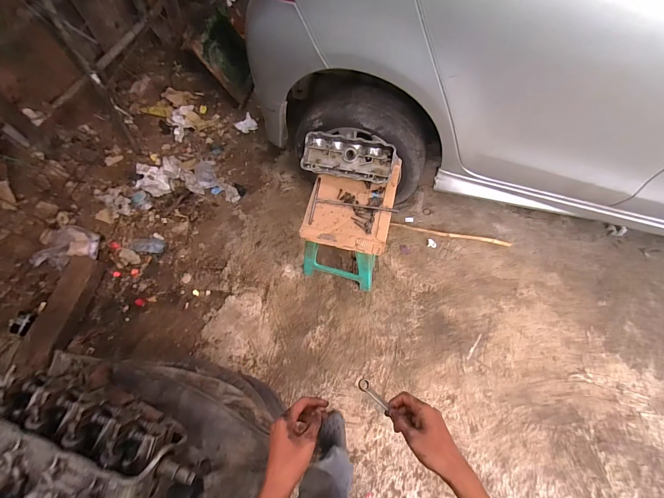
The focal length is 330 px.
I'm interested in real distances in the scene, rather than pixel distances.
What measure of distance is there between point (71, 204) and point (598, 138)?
1.991 m

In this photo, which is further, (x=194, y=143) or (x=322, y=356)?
(x=194, y=143)

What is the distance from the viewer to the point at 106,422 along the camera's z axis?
0.548 meters

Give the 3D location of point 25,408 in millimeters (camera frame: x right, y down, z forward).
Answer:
(-502, 263, 553)

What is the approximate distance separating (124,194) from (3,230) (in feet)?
1.382

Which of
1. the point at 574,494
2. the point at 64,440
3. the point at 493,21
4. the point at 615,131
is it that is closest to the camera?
the point at 64,440

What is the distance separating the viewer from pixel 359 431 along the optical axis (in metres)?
1.238

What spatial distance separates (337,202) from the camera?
115.2cm

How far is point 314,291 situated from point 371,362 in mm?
402

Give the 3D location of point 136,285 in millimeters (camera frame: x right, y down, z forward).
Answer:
(-833, 160, 1438)

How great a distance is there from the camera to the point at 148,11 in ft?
5.083

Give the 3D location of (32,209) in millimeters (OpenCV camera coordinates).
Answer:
(-1169, -150, 1347)

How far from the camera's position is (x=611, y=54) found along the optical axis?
0.883 metres

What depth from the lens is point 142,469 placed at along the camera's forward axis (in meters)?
0.509

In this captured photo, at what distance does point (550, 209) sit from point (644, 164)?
33.0 centimetres

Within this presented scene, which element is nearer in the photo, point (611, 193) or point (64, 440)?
point (64, 440)

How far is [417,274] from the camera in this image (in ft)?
5.034

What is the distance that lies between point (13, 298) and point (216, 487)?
3.845 feet

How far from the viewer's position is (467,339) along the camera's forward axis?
4.558ft

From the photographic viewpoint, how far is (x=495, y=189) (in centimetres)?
130.6

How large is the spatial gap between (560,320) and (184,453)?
149.9 centimetres

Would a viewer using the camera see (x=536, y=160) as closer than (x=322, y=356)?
Yes

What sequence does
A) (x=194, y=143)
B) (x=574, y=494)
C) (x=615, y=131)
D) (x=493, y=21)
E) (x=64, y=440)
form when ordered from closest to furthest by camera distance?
(x=64, y=440), (x=493, y=21), (x=615, y=131), (x=574, y=494), (x=194, y=143)
